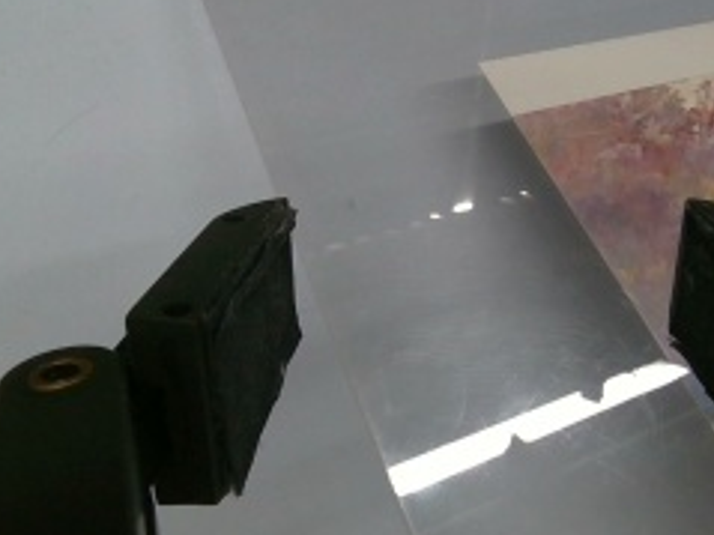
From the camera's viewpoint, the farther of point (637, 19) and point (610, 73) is point (637, 19).
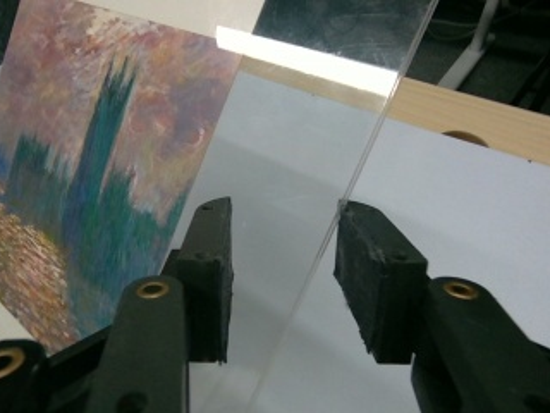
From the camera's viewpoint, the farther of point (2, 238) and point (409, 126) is point (409, 126).
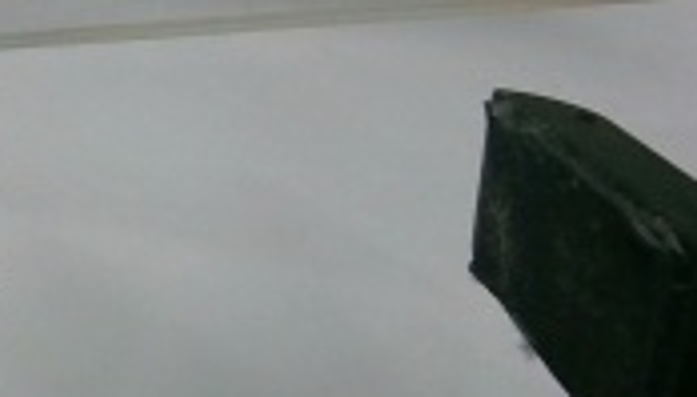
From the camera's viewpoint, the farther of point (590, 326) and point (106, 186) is point (106, 186).
